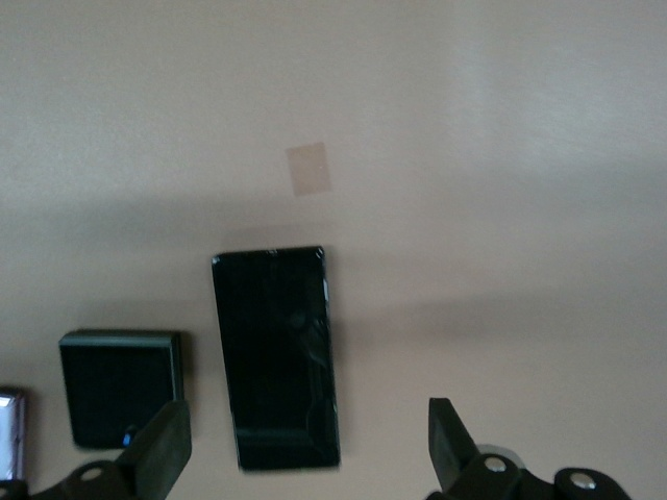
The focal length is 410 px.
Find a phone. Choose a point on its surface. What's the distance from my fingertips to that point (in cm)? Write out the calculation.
Where the fingertips would meet: pixel (311, 407), depth ~ 16.4 cm
Phone: pixel (272, 292), depth ~ 25.2 cm
Ahead = object depth - fingertip depth = 25.2 - 16.4 = 8.8 cm
Right of the fingertips ~ -3.0 cm
Down from the fingertips ~ -3.9 cm
Straight-line distance = sqrt(ahead**2 + right**2 + down**2) = sqrt(8.8**2 + (-3.0)**2 + (-3.9)**2) = 10.1 cm
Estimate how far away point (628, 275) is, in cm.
26.8
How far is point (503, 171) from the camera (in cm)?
25.2
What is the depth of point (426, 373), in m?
0.28
